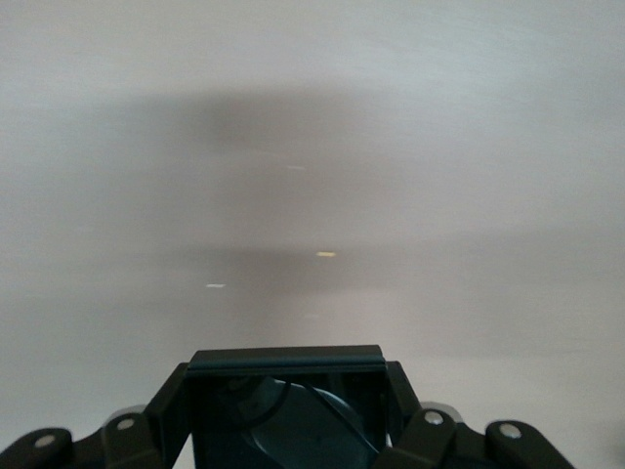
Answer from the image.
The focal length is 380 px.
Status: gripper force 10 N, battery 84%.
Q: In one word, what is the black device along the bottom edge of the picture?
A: Gripper
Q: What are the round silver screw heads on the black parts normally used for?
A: Fastening parts together
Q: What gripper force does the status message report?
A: 10 N
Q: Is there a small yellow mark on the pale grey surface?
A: Yes, there is a small yellow mark on the surface.
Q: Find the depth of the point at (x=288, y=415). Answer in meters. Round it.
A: Roughly 0.14 m from the viewpoint.
